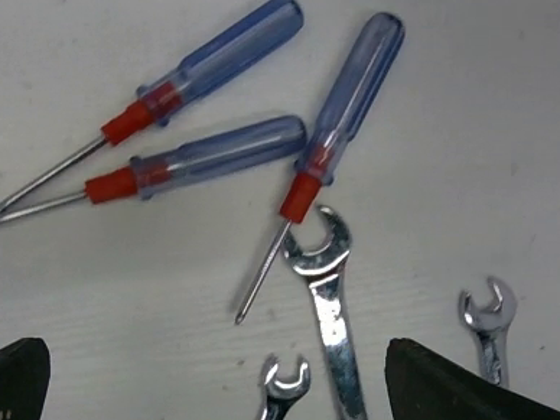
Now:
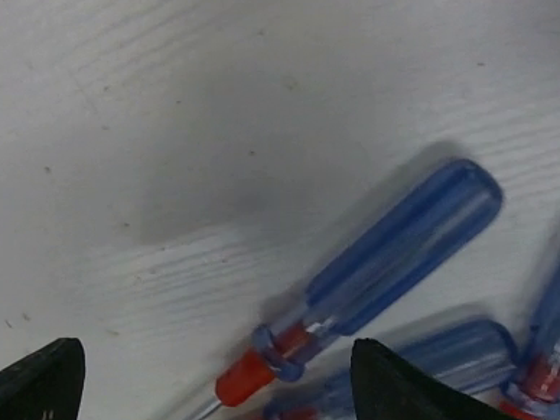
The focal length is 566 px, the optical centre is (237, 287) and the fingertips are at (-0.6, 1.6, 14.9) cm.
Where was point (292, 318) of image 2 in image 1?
[165, 80]
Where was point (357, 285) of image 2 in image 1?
[212, 64]
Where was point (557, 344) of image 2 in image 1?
[330, 134]
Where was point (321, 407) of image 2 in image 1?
[177, 160]
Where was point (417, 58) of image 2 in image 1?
out of view
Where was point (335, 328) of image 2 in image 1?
[192, 91]
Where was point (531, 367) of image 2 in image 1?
[315, 148]
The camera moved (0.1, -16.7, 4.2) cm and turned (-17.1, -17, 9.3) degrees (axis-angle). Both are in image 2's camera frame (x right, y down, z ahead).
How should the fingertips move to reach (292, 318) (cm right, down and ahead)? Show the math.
In image 1: (165, 80)
Lens distortion: small
Without the rotation = (165, 80) rotated by (17.1, 17, -9.3) degrees = (283, -138)
Disparity in y = -138 - 318 = -456 px
Pixels from centre = -138 - 287 = -425 px
Depth = (focal length * move down - pixels from centre * move ahead) / disparity = (566 * (-16.7) - (-425) * 4.2) / (-456) = (-9452.2 - (-1785)) / (-456) = -7667.2 / (-456) = 16.8 cm
Right of the camera = (x - centre x) * depth / focal length = (292 - 237) * 16.8 / 566 = 1.6 cm
Down from the camera = (y - centre y) * depth / focal length = (318 - 287) * 16.8 / 566 = 0.9 cm
Offset = (right, down, depth) - fingertips = (1.6, 0.9, 16.8) - (-0.6, 1.6, 14.9) = (2.2, -0.7, 1.9) cm
If I closed now, would that point be between the fingertips? no
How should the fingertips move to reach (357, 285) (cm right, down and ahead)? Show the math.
In image 1: (212, 64)
Lens distortion: small
Without the rotation = (212, 64) rotated by (17.1, 17, -9.3) degrees = (335, -180)
Disparity in y = -180 - 285 = -465 px
Pixels from centre = -180 - 287 = -467 px
Depth = (focal length * move down - pixels from centre * move ahead) / disparity = (566 * (-16.7) - (-467) * 4.2) / (-465) = (-9452.2 - (-1961.4)) / (-465) = -7490.8 / (-465) = 16.1 cm
Right of the camera = (x - centre x) * depth / focal length = (357 - 237) * 16.1 / 566 = 3.4 cm
Down from the camera = (y - centre y) * depth / focal length = (285 - 287) * 16.1 / 566 = -0.1 cm
Offset = (right, down, depth) - fingertips = (3.4, -0.1, 16.1) - (-0.6, 1.6, 14.9) = (4.0, -1.7, 1.2) cm
If I closed now, would that point be between the fingertips? no
